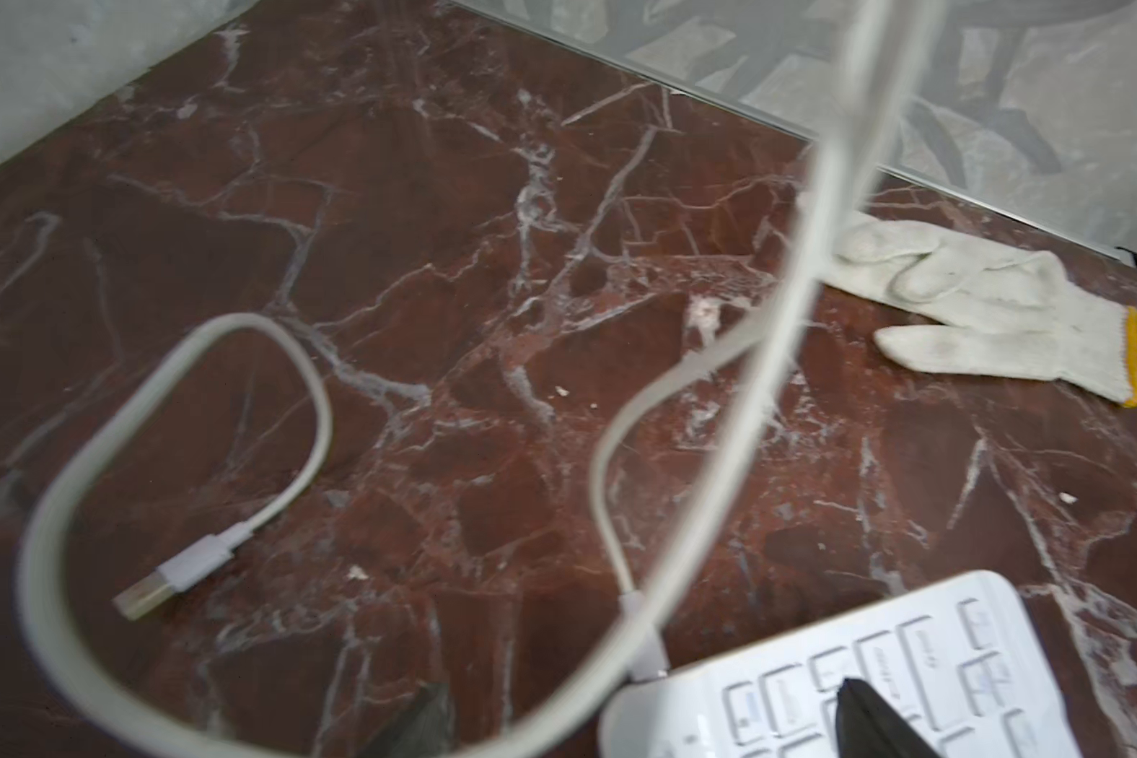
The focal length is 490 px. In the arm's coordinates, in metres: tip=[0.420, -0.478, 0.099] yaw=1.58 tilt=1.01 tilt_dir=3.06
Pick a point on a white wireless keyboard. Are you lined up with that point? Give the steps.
White wireless keyboard: pixel (715, 741)
Spot straight below the gripper: (620, 713)
Offset right in the image ~ 0.027 m
Offset up in the image ~ -0.006 m
Image right, in the arm's axes = (cos(yaw), sin(yaw)) = (cos(1.58), sin(1.58)) = (-0.009, 1.000)
Image up, in the arm's axes = (-sin(yaw), cos(yaw)) = (-1.000, -0.009)
Move = offset right * image right + offset up * image up = 0.027 * (-0.009, 1.000) + (-0.006) * (-1.000, -0.009) = (0.006, 0.027) m
New position = tip + move = (0.420, -0.478) + (0.006, 0.027) = (0.426, -0.451) m
Distance to move = sqrt(0.006**2 + 0.027**2) = 0.028 m
Lined up (within 0.02 m)? 0.028 >= 0.02, so no
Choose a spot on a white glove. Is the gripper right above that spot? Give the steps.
White glove: pixel (1032, 329)
Spot straight below the gripper: (620, 713)
Offset right in the image ~ 0.236 m
Offset up in the image ~ 0.181 m
Image right, in the arm's axes = (cos(yaw), sin(yaw)) = (cos(1.58), sin(1.58)) = (-0.009, 1.000)
Image up, in the arm's axes = (-sin(yaw), cos(yaw)) = (-1.000, -0.009)
Move = offset right * image right + offset up * image up = 0.236 * (-0.009, 1.000) + 0.181 * (-1.000, -0.009) = (-0.183, 0.234) m
New position = tip + move = (0.420, -0.478) + (-0.183, 0.234) = (0.237, -0.244) m
Distance to move = sqrt((-0.183)**2 + 0.234**2) = 0.297 m
Lined up (within 0.02 m)? 0.297 >= 0.02, so no
